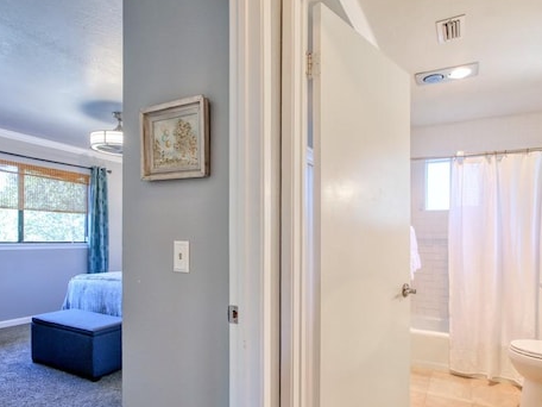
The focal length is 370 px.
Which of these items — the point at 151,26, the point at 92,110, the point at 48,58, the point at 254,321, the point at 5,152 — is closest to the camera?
the point at 254,321

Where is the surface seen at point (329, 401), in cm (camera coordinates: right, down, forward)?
(20, 68, 123)

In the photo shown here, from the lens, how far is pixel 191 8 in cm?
138

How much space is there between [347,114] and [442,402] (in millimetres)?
2221

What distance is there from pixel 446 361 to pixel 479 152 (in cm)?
182

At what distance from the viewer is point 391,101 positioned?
1686 mm

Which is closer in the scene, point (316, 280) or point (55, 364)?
point (316, 280)

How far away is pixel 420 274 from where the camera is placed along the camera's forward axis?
11.3ft

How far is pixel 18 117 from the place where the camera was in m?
3.85

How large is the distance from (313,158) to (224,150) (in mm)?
311

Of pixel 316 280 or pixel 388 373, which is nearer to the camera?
pixel 316 280

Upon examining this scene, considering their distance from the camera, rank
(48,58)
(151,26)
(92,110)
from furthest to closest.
(92,110) > (48,58) > (151,26)

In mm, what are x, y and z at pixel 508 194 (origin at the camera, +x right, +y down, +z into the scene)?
(1929, -68, 2985)

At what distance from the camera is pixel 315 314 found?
1.22 meters

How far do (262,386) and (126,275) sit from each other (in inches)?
28.6

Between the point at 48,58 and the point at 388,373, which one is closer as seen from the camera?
the point at 388,373

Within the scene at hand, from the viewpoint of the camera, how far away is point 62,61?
259 centimetres

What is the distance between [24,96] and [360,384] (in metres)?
3.53

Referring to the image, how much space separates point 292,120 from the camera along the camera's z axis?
120 cm

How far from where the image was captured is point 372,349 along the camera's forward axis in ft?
4.78

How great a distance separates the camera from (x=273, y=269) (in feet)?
3.82

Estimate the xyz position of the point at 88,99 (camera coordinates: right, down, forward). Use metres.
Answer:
(-1.62, -0.92, 3.33)

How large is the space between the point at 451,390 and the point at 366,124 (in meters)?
2.29
